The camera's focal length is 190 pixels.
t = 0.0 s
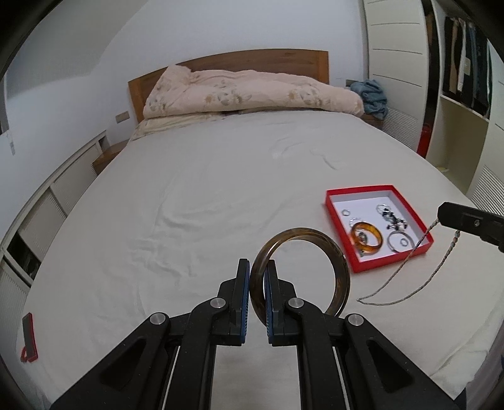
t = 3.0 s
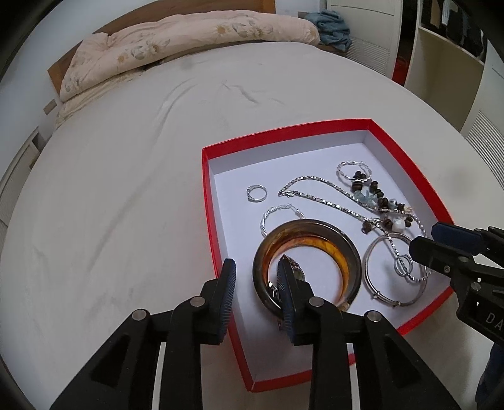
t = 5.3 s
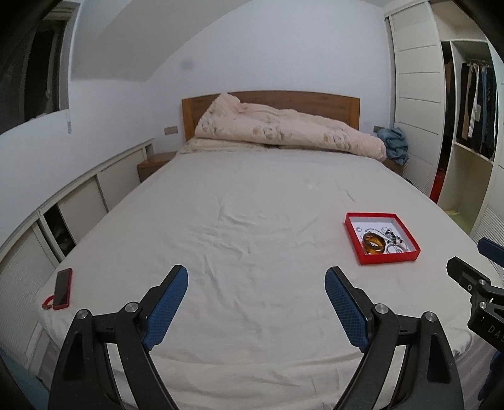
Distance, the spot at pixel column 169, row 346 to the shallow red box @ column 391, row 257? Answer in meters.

0.563 metres

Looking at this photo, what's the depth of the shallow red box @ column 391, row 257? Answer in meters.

0.420 metres

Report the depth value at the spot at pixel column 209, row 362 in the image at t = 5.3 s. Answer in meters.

0.259 metres

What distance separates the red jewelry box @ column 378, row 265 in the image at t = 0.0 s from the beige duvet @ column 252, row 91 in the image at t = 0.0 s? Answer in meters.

1.257 metres

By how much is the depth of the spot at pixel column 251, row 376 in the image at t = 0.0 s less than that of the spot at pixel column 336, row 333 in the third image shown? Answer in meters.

0.098 metres

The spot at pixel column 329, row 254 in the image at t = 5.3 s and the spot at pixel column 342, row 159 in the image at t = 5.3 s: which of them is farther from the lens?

the spot at pixel column 342, row 159 in the image at t = 5.3 s

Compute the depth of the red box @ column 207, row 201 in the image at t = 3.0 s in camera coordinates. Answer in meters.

0.144 metres

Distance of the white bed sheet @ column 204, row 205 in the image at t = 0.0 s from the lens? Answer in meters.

0.488 metres

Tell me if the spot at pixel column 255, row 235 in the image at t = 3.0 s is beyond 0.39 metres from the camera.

nope

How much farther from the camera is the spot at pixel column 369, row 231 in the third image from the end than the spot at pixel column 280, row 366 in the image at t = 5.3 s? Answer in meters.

0.116 metres

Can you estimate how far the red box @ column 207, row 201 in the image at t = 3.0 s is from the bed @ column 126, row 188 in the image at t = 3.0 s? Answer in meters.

0.153 metres

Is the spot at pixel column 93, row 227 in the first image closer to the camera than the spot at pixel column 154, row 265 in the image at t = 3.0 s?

nope

